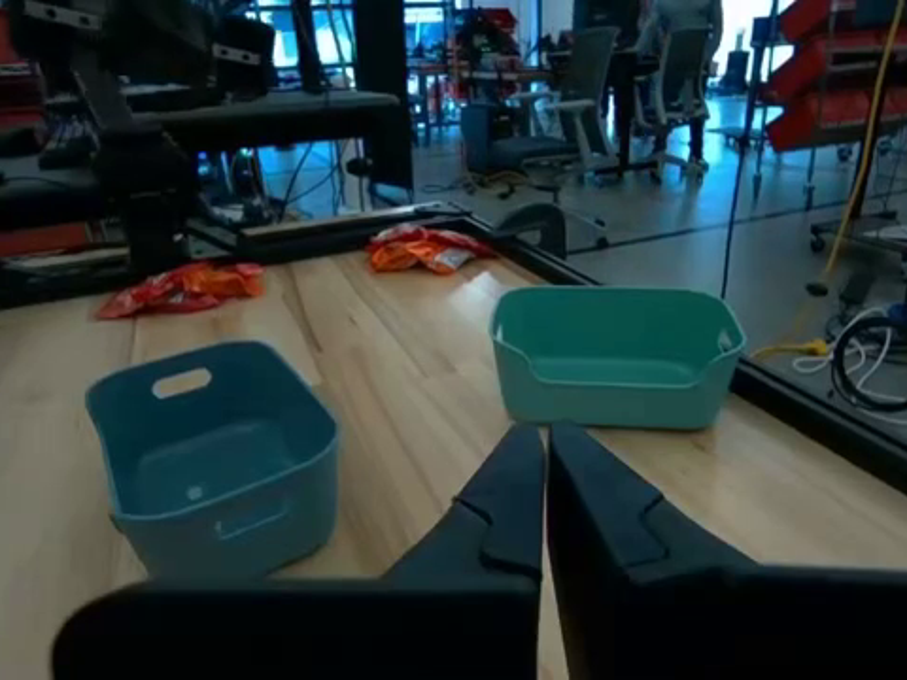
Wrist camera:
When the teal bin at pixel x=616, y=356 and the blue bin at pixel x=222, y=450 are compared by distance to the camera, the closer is the blue bin.
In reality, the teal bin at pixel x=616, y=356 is 141mm wide.
